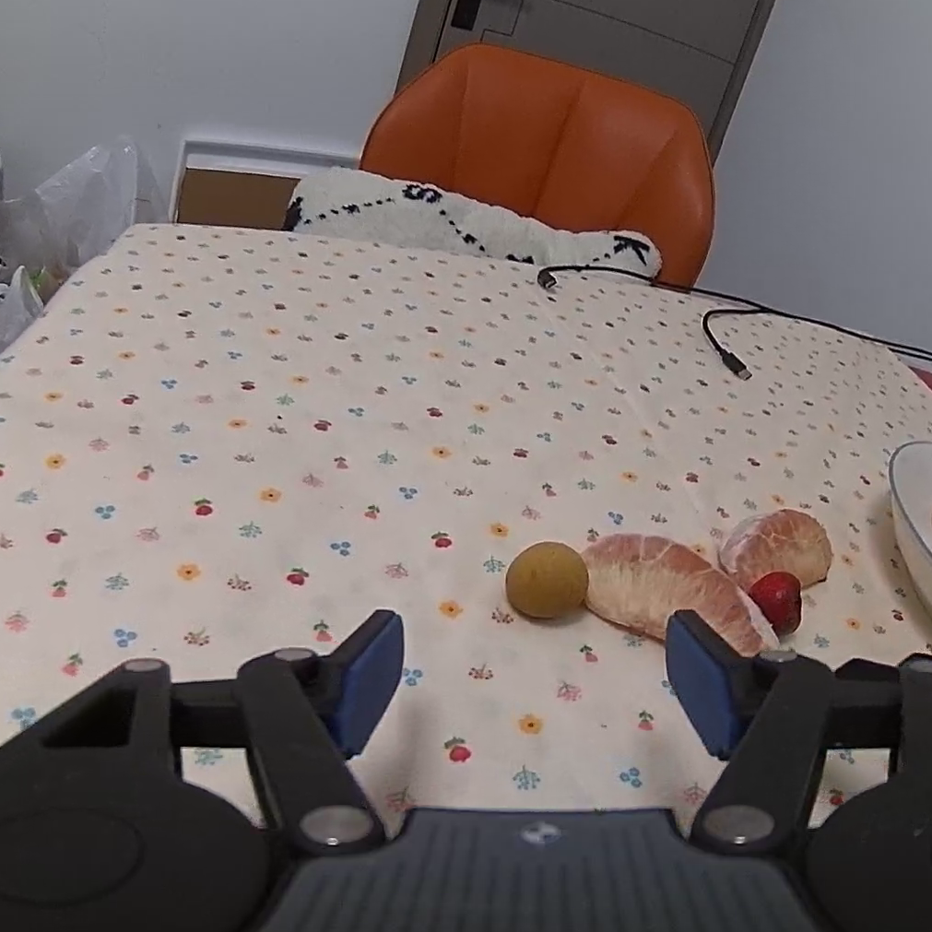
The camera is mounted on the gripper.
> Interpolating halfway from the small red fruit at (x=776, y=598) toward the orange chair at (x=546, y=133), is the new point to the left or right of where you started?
left
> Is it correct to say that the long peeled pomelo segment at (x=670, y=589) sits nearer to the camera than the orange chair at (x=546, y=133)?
yes
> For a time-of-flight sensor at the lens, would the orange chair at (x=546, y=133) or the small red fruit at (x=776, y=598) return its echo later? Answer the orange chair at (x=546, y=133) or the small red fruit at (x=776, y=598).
the orange chair
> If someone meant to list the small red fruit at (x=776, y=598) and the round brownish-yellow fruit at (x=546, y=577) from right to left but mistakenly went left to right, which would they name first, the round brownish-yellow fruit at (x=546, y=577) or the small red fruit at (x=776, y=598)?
the round brownish-yellow fruit
